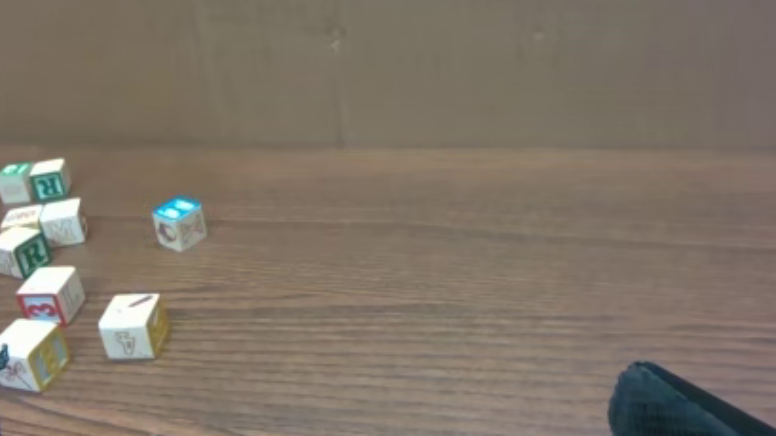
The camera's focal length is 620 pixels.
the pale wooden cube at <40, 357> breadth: 2 in
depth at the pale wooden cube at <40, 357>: 14 in
